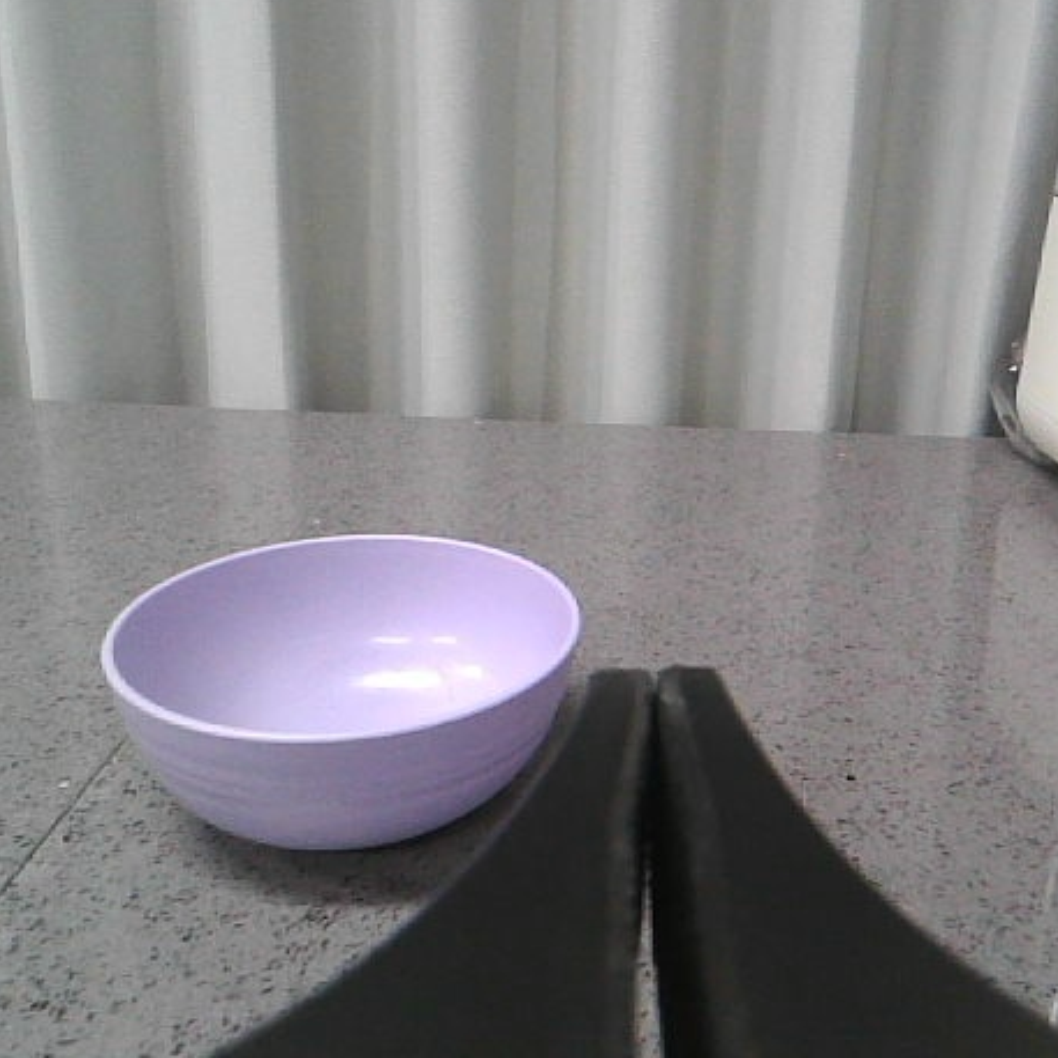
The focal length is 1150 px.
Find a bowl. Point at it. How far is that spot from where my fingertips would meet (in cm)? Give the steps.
Where the fingertips would meet: pixel (661, 753), depth ~ 12.0 cm
Bowl: pixel (327, 693), depth ~ 38.5 cm
Forward = object depth - fingertip depth = 38.5 - 12.0 = 26.5 cm
Right of the fingertips ~ -11.1 cm
Down from the fingertips ~ 4.6 cm
Straight-line distance = sqrt(forward**2 + right**2 + down**2) = sqrt(26.5**2 + (-11.1)**2 + 4.6**2) = 29.1 cm
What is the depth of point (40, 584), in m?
0.50
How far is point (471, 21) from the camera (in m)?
0.71
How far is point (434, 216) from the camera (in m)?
0.75
